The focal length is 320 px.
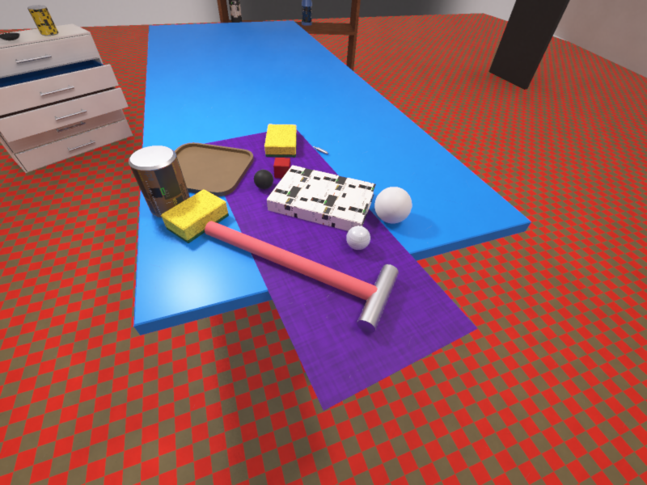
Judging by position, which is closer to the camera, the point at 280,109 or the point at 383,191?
the point at 383,191

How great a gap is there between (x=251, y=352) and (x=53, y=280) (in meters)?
0.843

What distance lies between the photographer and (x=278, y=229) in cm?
57.9

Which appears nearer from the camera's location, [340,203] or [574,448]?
[340,203]

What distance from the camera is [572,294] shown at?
1.276m

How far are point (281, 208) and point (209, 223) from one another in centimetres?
13.0

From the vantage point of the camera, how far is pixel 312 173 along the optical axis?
660mm

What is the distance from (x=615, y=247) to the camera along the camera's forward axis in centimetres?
147.5

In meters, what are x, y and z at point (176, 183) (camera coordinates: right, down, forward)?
(-0.254, -0.103, 0.552)

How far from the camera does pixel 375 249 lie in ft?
1.815

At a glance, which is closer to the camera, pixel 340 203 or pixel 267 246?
pixel 267 246

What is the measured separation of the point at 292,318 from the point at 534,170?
2.032 m

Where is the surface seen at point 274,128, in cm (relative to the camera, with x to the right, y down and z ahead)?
(-12.0, -27.9, 78.3)

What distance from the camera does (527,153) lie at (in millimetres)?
2056

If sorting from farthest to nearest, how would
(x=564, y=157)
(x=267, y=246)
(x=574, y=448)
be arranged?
1. (x=564, y=157)
2. (x=574, y=448)
3. (x=267, y=246)

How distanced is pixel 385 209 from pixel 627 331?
123.7 cm

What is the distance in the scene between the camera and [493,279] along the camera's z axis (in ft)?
4.314

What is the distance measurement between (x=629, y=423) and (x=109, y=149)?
102.50 inches

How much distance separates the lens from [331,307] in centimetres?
46.8

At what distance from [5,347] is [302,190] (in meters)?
1.161

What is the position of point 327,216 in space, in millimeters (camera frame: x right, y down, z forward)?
(7, -47, 574)

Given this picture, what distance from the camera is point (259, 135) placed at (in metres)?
0.817

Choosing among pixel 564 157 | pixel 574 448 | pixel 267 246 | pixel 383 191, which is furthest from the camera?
pixel 564 157
